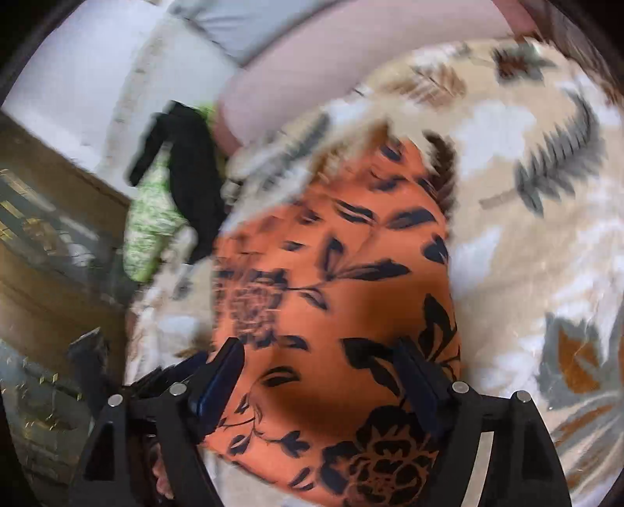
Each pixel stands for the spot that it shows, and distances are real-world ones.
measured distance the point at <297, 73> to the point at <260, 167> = 20.6 cm.
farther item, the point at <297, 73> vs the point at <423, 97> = The point at <297, 73>.
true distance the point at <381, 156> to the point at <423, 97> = 17.7 cm.
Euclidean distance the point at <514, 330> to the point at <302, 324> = 13.7 cm.
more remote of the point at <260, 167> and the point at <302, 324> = The point at <260, 167>.
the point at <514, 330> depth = 10.9 cm.
